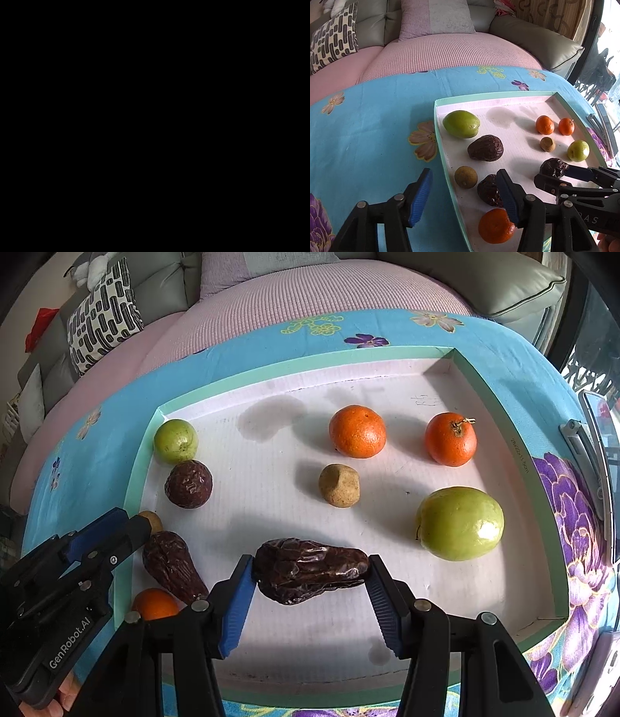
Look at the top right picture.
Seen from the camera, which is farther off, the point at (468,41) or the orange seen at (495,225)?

the point at (468,41)

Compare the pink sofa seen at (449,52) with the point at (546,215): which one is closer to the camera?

the point at (546,215)

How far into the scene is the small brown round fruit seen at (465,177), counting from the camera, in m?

0.138 m

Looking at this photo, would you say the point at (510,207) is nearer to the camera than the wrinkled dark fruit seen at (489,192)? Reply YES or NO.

YES

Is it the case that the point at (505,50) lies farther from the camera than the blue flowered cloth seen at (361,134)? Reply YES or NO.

YES

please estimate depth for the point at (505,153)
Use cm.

18.5 cm

